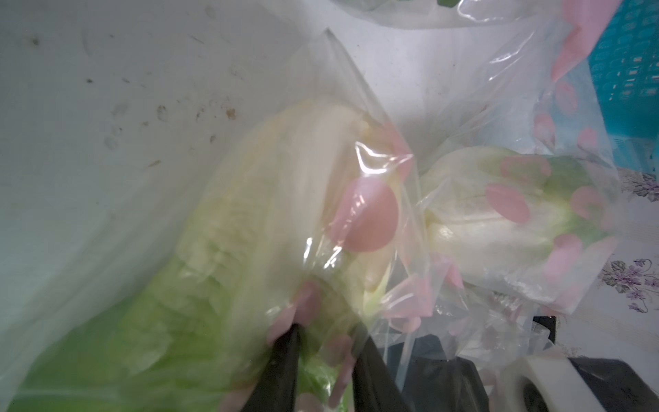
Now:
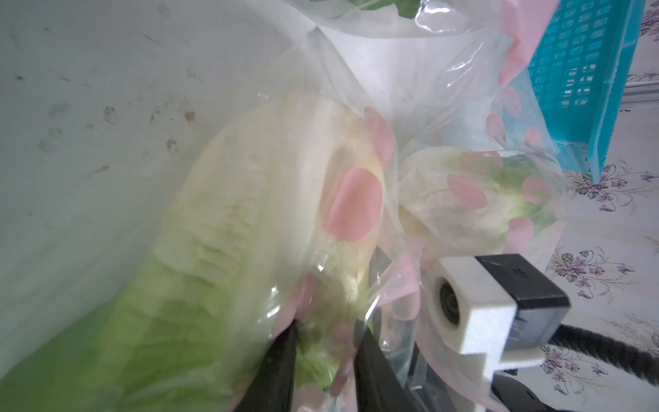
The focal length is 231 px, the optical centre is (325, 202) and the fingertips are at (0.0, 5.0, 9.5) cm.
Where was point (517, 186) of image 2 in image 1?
[565, 196]
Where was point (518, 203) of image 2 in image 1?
[565, 215]
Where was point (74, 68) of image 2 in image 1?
[133, 70]
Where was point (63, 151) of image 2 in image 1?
[123, 147]
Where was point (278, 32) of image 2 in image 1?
[311, 28]
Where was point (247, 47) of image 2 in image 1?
[285, 44]
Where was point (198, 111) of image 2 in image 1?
[238, 108]
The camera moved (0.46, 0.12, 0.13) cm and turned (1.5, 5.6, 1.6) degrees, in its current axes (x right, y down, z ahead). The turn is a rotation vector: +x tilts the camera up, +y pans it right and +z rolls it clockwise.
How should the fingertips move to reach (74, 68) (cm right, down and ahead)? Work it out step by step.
Same point in image 1: (133, 70)
Lens distortion: small
With the camera's turn undone = (133, 70) rotated by (-1.5, -5.6, -1.6) degrees = (91, 72)
Disparity in x = 91 - 74 = 17 px
Pixels from centre = 91 - 325 = -234 px
Depth = (focal length * move right - pixels from centre * move ahead) / disparity = (231 * 0.46 - (-234) * 0.13) / 17 = (106.26 - (-30.42)) / 17 = 136.68 / 17 = 8.0 cm
Right of the camera ~ -8.7 cm
Down from the camera ~ -4.4 cm
Offset = (right, down, depth) - fingertips = (-8.7, -4.4, 8.0) - (0.0, 5.0, 9.5) = (-8.7, -9.4, -1.5) cm
Is that point where the fingertips would close? no
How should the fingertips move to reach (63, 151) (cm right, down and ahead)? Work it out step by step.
Same point in image 1: (123, 147)
Lens distortion: small
With the camera's turn undone = (123, 147) rotated by (-1.5, -5.6, -1.6) degrees = (79, 155)
Disparity in x = 79 - 63 = 16 px
Pixels from centre = 79 - 325 = -246 px
Depth = (focal length * move right - pixels from centre * move ahead) / disparity = (231 * 0.46 - (-246) * 0.13) / 16 = (106.26 - (-31.98)) / 16 = 138.24 / 16 = 8.6 cm
Right of the camera = (x - centre x) * depth / focal length = (63 - 325) * 8.6 / 231 = -9.8 cm
Down from the camera = (y - centre y) * depth / focal length = (151 - 202) * 8.6 / 231 = -1.9 cm
Offset = (right, down, depth) - fingertips = (-9.8, -1.9, 8.6) - (0.0, 5.0, 9.5) = (-9.8, -6.9, -0.9) cm
Is that point where the fingertips would close? no
